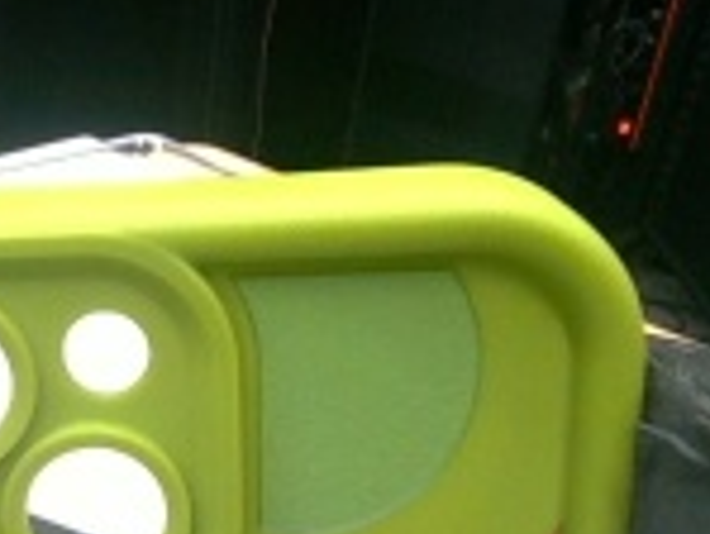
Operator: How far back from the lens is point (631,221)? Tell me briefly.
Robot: Roughly 218.1 cm from the viewpoint.
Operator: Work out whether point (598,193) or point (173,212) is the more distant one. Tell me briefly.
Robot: Looks like point (598,193).
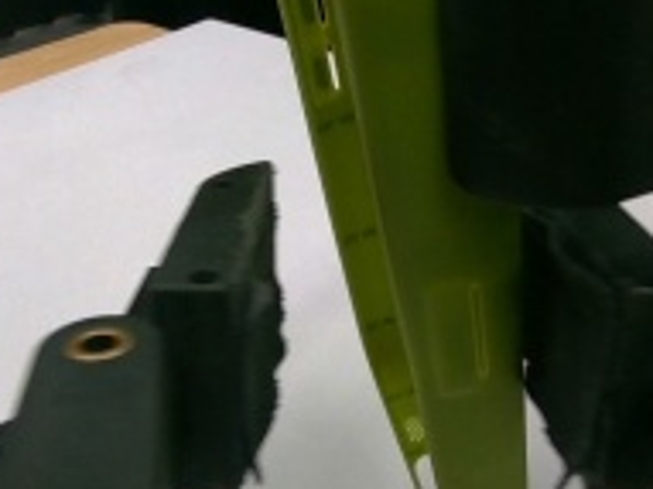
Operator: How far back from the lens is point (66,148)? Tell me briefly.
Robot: Roughly 40.4 cm from the viewpoint.
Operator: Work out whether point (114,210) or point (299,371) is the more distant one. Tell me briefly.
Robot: Looks like point (114,210).
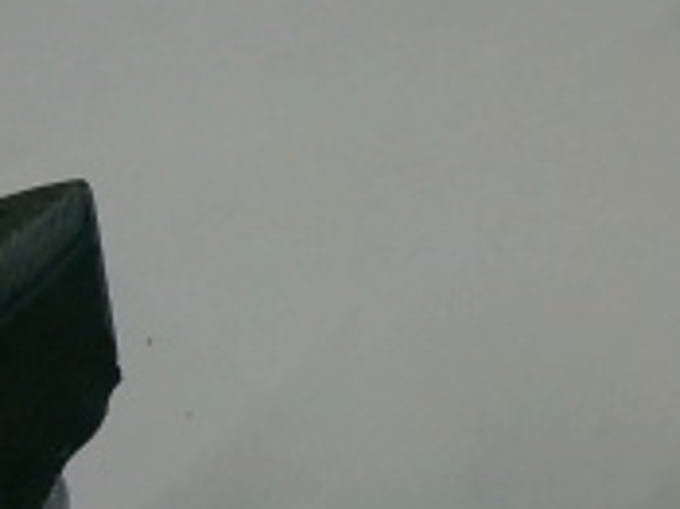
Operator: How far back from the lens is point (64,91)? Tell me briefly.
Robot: Roughly 31.0 cm from the viewpoint.
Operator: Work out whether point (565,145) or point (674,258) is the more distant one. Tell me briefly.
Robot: Looks like point (565,145).
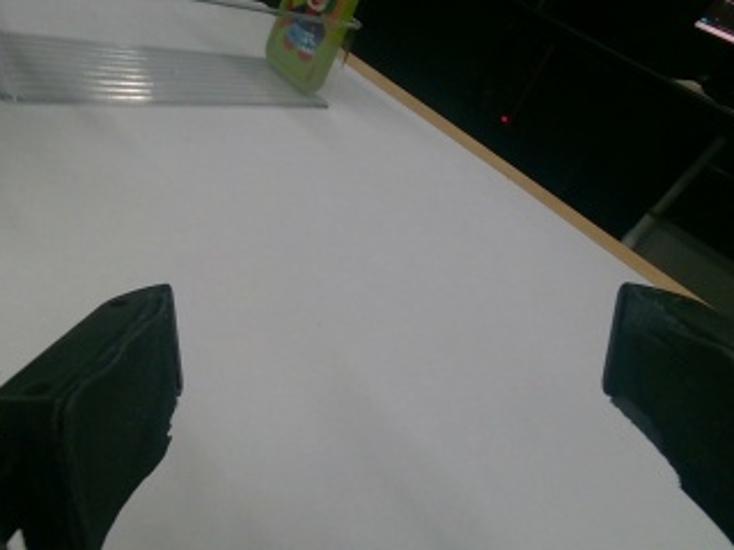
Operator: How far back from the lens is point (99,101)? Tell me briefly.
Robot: Roughly 30.7 cm from the viewpoint.
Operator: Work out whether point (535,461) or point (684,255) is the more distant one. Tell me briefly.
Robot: Looks like point (684,255).
